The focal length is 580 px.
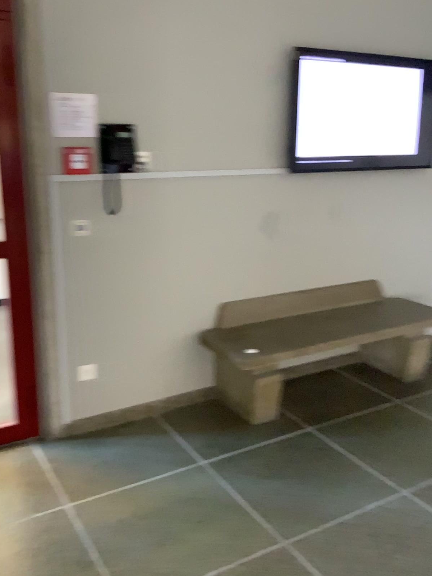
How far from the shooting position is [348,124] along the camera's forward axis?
12.1 feet

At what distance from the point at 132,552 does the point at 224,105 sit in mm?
2347

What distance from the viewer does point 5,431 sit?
314cm

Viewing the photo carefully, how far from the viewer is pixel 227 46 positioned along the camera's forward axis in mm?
3210

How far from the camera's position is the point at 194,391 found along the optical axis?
3602 mm

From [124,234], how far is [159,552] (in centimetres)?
161

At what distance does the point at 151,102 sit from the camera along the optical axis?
3083 millimetres

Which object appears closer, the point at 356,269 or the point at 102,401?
the point at 102,401

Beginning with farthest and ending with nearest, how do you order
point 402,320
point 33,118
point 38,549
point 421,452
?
point 402,320 > point 421,452 > point 33,118 > point 38,549

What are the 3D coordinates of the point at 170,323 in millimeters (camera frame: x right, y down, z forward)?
(-271, 211, 3451)

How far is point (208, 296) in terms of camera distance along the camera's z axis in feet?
11.6

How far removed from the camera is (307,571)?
88.0 inches

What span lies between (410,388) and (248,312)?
1.17 meters

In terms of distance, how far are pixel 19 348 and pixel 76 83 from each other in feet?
4.54

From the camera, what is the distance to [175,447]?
10.1 ft

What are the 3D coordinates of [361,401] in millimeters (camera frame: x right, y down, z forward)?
(897, 697, 3583)

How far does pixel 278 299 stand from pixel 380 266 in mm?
943

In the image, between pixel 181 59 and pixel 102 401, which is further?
pixel 102 401

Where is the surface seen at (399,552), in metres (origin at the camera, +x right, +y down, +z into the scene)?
(0.73, 1.04, 2.33)

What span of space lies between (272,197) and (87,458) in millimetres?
1885

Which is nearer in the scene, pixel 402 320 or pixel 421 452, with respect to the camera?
pixel 421 452

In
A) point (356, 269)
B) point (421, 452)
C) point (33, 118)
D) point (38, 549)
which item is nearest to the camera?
point (38, 549)

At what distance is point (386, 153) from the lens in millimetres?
3853
